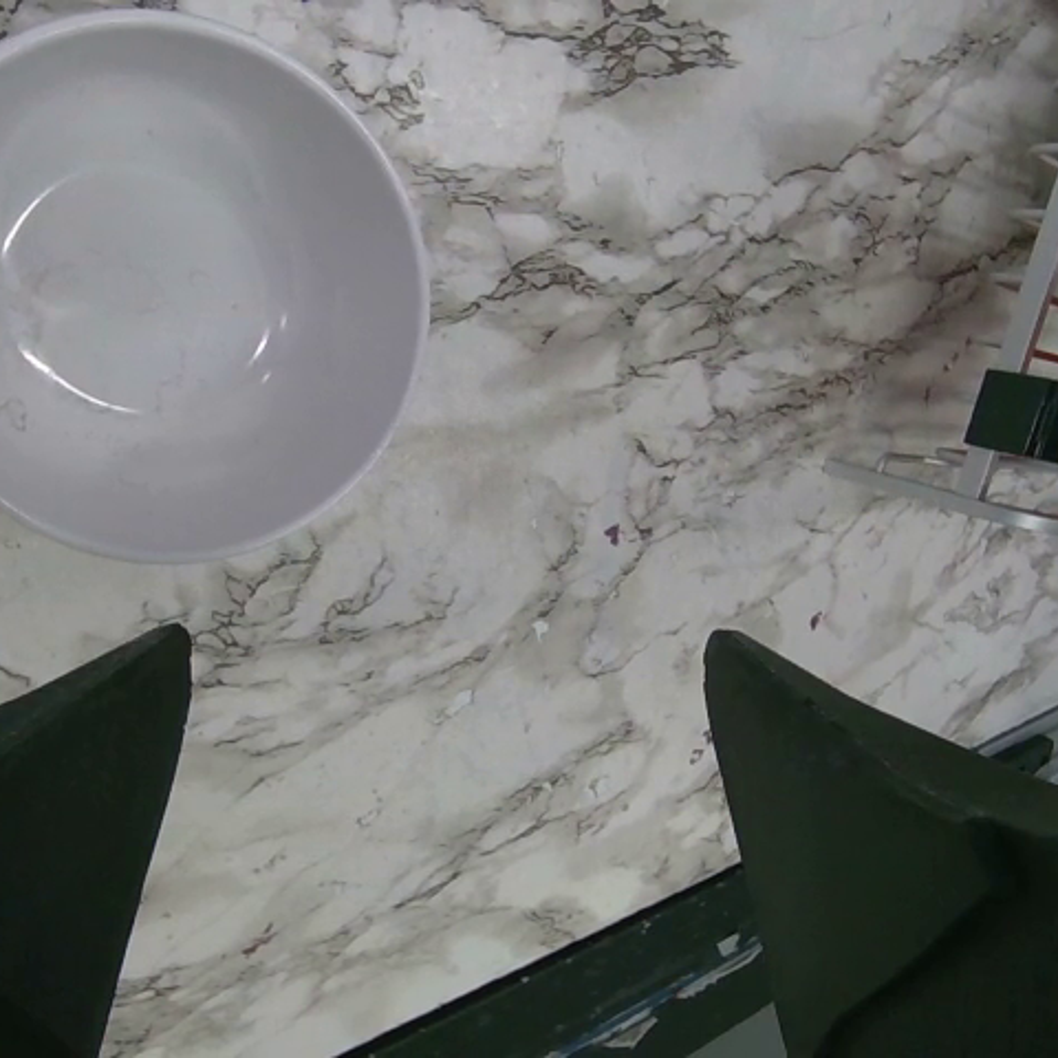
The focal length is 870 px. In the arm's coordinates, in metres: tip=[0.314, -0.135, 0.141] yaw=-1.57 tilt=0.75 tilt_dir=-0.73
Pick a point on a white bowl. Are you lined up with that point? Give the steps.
White bowl: at (153, 298)
Going straight down, the gripper lands at: (299, 535)
Gap right in the picture: about -0.018 m
Gap up in the picture: about 0.053 m
Picture right, in the arm's axes = (cos(yaw), sin(yaw)) = (cos(-1.57), sin(-1.57)) = (0.001, -1.000)
Picture up, in the arm's axes = (-sin(yaw), cos(yaw)) = (1.000, 0.001)
Move = gap right * picture right + gap up * picture up = -0.018 * (0.001, -1.000) + 0.053 * (1.000, 0.001) = (0.053, 0.018) m
New position = tip + move = (0.314, -0.135) + (0.053, 0.018) = (0.367, -0.117) m
Length of the move = sqrt(0.053^2 + 0.018^2) = 0.056 m
Lined up (within 0.02 m)? 0.056 >= 0.02, so no
